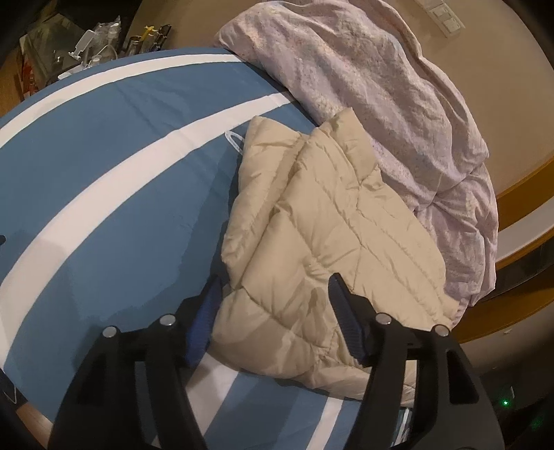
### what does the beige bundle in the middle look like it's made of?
soft fabric

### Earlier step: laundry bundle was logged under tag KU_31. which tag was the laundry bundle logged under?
It was logged under tag KU_31.

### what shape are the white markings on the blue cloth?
They're long stripes.

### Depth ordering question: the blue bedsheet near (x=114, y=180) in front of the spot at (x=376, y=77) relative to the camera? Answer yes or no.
yes

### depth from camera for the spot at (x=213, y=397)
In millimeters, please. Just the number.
97

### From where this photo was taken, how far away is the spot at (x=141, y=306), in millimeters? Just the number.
99

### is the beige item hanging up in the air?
no, it's lying down

